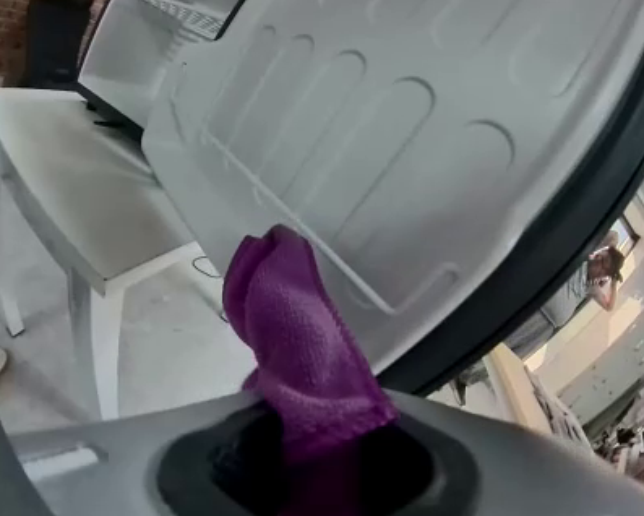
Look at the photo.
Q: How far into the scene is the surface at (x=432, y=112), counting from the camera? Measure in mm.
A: 119 mm.
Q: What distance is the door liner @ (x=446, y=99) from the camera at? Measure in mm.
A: 115 mm.
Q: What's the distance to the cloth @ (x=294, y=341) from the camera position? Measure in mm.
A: 93 mm.
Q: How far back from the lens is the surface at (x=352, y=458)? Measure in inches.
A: 2.9 in.
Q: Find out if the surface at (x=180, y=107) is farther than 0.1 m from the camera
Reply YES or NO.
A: YES.
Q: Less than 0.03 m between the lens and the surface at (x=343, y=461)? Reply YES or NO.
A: NO.
